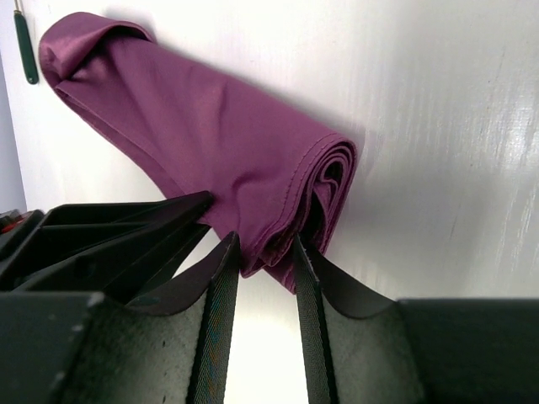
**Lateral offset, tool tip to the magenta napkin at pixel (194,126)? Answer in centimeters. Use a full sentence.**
To line the gripper up with the magenta napkin at pixel (194,126), it needs to move 4.1 cm to the left.

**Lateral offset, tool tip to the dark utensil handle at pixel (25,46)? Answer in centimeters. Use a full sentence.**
To line the gripper up with the dark utensil handle at pixel (25,46), it needs to move 30.4 cm to the left.

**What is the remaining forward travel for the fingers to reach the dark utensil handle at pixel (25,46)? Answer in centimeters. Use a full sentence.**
Along where the gripper points, the separation between its tips and the dark utensil handle at pixel (25,46) is 32.5 cm.

